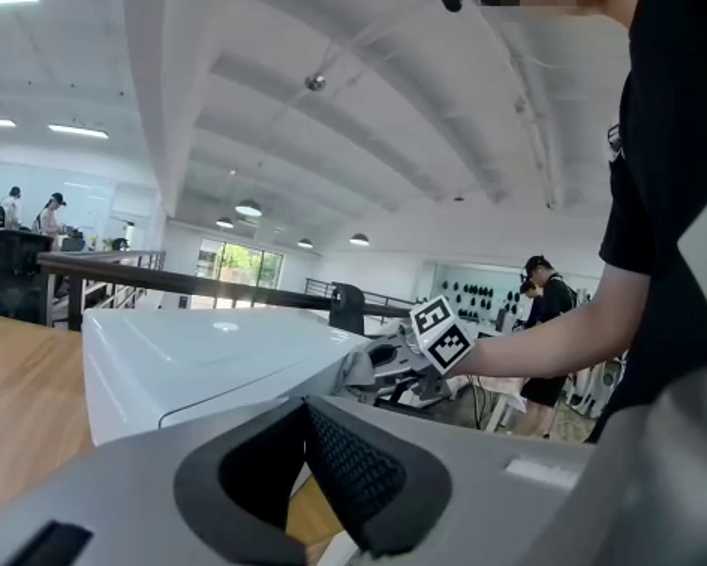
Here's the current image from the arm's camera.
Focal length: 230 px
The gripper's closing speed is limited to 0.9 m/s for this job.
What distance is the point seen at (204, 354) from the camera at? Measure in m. 0.2 m
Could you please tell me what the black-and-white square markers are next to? They are next to the hand of the person reaching in from the right.
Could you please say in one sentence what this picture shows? A gripper is close to a large white boxy object in a bright indoor workspace, with a person's arm reaching in from the right.
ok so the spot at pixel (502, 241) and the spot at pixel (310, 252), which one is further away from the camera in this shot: the spot at pixel (310, 252)
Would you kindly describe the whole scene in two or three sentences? The view is a wide, curved one of a bright room with a white ceiling, hanging lamps and a window showing greenery. In front there is a white boxy object near a wooden surface, and a person in dark clothing reaches in from the right with a device marked with black-and-white square patterns at the hand. Several other people wearing caps stand in the background near railings and equipment.
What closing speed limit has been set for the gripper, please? The gripper's closing speed limit is 0.9 m/s.
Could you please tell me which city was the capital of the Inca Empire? The capital of the Inca Empire was Cusco.
